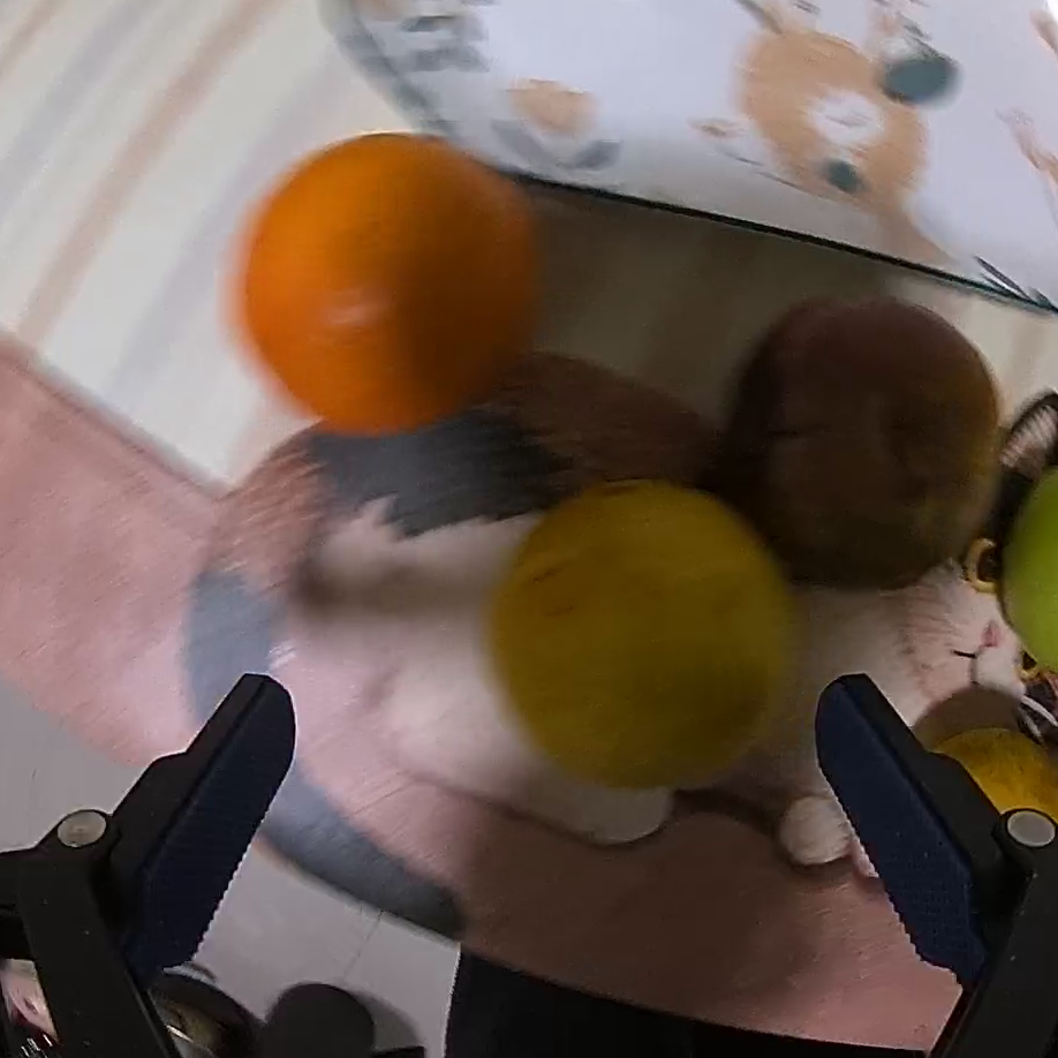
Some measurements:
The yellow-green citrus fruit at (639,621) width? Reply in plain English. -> Looks like 5.9 cm.
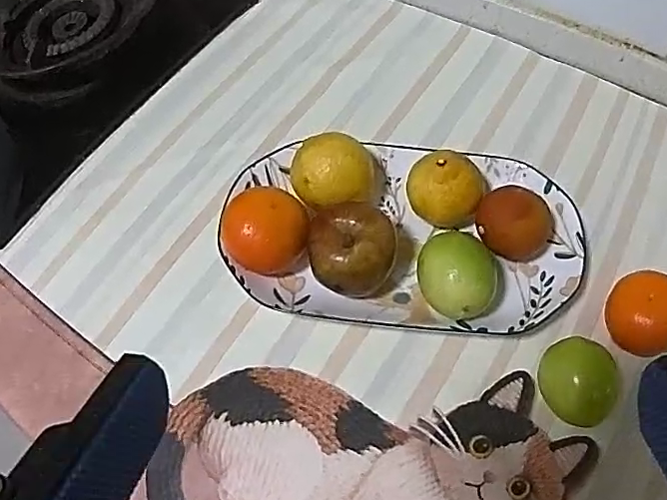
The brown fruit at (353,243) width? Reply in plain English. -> Looks like 6.0 cm.
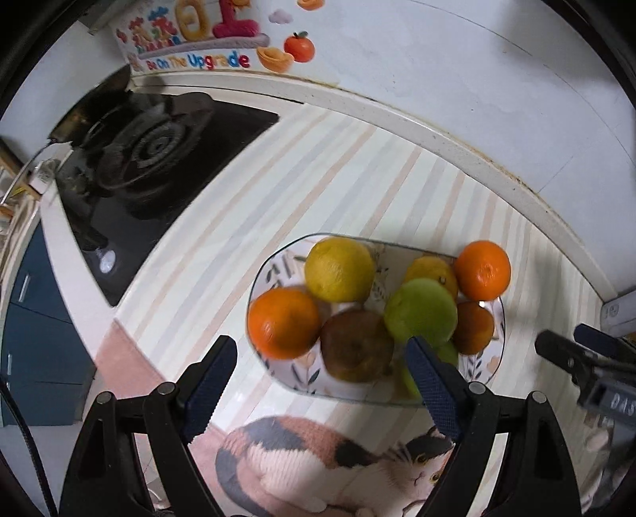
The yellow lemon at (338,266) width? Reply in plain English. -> Looks like 6.1 cm.
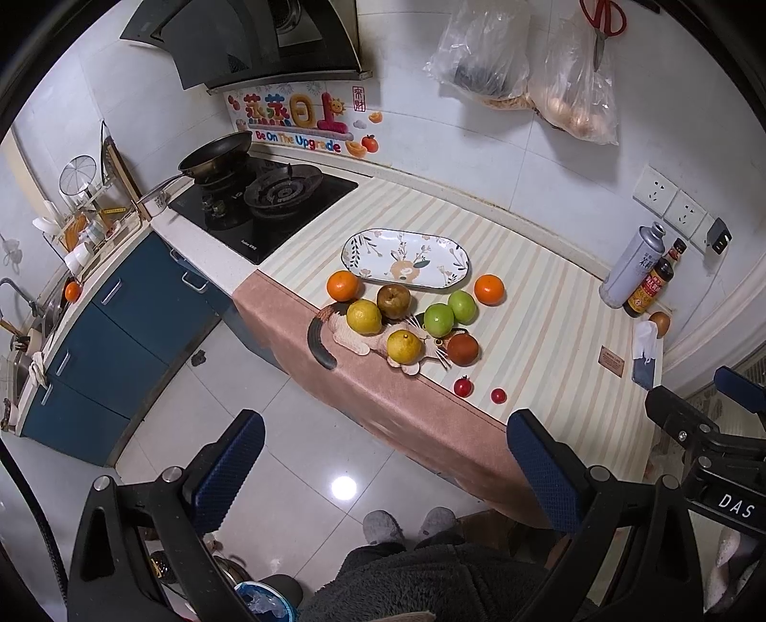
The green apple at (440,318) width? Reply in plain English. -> Looks like 5.6 cm.
